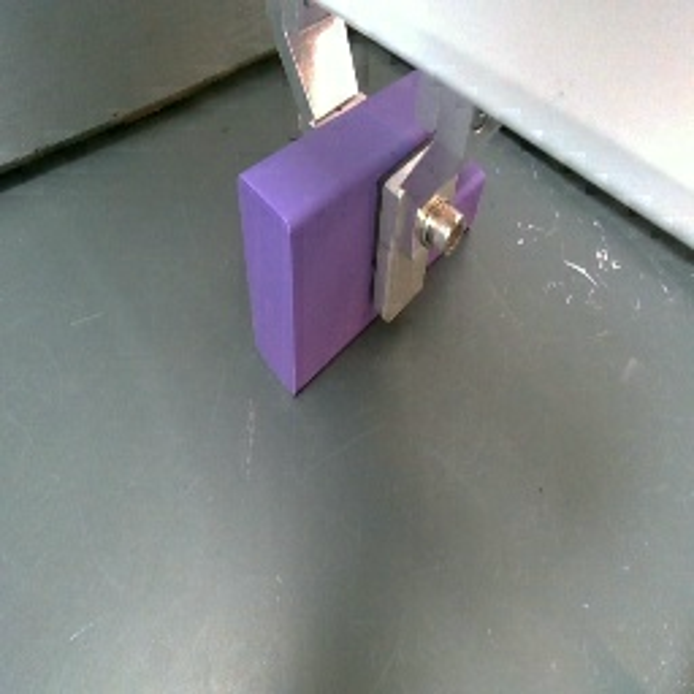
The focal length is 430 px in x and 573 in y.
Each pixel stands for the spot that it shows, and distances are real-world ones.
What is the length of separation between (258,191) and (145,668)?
90 mm

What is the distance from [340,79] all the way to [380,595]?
0.12 metres

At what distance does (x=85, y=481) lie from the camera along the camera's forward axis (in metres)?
0.12

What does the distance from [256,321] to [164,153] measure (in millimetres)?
95

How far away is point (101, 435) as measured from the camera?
125mm

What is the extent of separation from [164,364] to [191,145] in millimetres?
97

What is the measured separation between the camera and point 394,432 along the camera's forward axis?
13.2 cm

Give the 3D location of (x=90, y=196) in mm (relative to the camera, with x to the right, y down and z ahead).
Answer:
(-104, -48, 176)

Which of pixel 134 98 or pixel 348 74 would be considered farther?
pixel 134 98

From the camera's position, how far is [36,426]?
0.12 meters

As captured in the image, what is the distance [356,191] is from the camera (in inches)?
4.72

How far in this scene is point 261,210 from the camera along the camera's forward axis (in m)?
0.11

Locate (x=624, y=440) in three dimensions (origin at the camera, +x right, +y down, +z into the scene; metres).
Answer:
(0.093, 0.022, 0.136)

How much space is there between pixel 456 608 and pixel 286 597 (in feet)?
0.14

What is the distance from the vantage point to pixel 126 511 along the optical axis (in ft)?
0.38

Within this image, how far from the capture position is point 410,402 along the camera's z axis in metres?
0.14

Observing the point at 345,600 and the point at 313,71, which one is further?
the point at 313,71

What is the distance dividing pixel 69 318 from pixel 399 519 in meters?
0.12

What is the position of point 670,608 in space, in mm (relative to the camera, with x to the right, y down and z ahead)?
(88, 52, 112)

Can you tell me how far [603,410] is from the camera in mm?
141

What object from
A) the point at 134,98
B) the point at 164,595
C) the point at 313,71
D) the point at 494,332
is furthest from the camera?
the point at 134,98

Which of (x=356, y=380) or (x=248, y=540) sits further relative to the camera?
(x=356, y=380)

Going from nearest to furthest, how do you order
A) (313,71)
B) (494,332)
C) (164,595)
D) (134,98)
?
(164,595) → (313,71) → (494,332) → (134,98)
